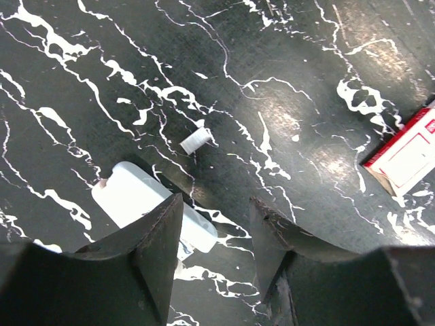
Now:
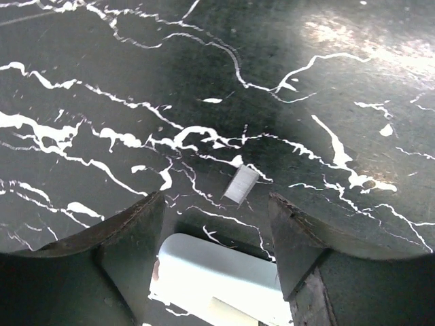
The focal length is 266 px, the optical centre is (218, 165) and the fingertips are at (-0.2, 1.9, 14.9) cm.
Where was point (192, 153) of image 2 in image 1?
[171, 105]
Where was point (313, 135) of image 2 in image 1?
[254, 124]
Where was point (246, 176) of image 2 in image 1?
[202, 136]
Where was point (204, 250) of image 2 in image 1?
[147, 183]
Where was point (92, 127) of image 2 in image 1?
[102, 54]
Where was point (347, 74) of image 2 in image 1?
[286, 95]
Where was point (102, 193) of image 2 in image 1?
[80, 108]
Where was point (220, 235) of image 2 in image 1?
[163, 176]
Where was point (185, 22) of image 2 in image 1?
[206, 20]
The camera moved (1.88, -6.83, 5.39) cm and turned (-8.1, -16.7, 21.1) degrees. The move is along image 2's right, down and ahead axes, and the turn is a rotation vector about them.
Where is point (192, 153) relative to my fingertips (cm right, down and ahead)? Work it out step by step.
In image 1: (171, 105)
Lens distortion: small
Without the rotation = (171, 105) rotated by (8.1, 16.7, -21.1) degrees = (221, 74)
Parallax in y = 74 - 153 = -79 px
Pixels from centre = 74 - 165 = -91 px
Depth = (focal length * move down - pixels from centre * move ahead) / parallax = (266 * (-6.83) - (-91) * 5.39) / (-79) = (-1816.78 - (-490.49)) / (-79) = -1326.29 / (-79) = 16.8 cm
Right of the camera = (x - centre x) * depth / focal length = (192 - 218) * 16.8 / 266 = -1.6 cm
Down from the camera = (y - centre y) * depth / focal length = (153 - 165) * 16.8 / 266 = -0.8 cm
Offset = (right, down, depth) - fingertips = (-1.6, -0.8, 16.8) - (-0.2, 1.9, 14.9) = (-1.4, -2.7, 1.9) cm
Between the fingers? no
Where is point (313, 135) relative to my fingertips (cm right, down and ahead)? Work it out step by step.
In image 1: (254, 124)
Lens distortion: small
Without the rotation = (254, 124) rotated by (8.1, 16.7, -21.1) degrees = (312, 53)
Parallax in y = 53 - 135 = -82 px
Pixels from centre = 53 - 165 = -112 px
Depth = (focal length * move down - pixels from centre * move ahead) / parallax = (266 * (-6.83) - (-112) * 5.39) / (-82) = (-1816.78 - (-603.68)) / (-82) = -1213.1 / (-82) = 14.8 cm
Right of the camera = (x - centre x) * depth / focal length = (313 - 218) * 14.8 / 266 = 5.3 cm
Down from the camera = (y - centre y) * depth / focal length = (135 - 165) * 14.8 / 266 = -1.7 cm
Offset = (right, down, depth) - fingertips = (5.3, -1.7, 14.8) - (-0.2, 1.9, 14.9) = (5.5, -3.6, -0.1) cm
Between the fingers? no
